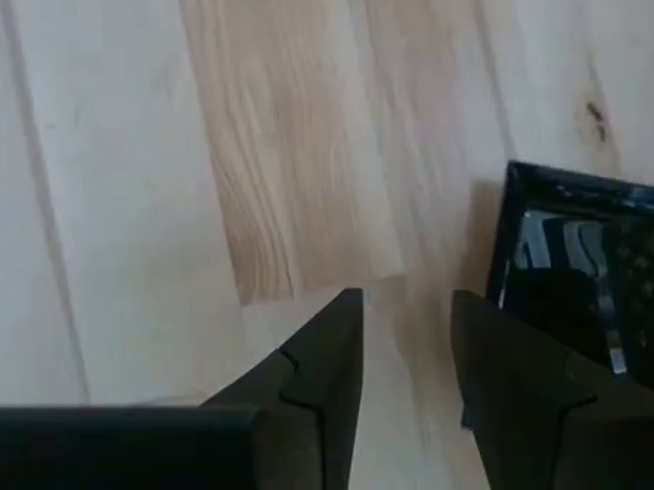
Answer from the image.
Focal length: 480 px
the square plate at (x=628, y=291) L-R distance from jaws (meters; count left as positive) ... -0.052
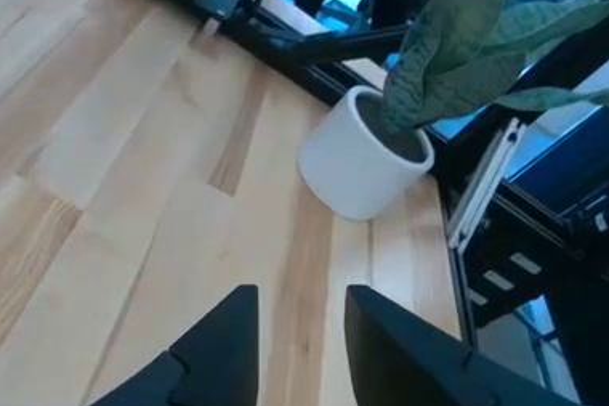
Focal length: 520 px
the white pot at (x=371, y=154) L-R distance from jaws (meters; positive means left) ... -0.077
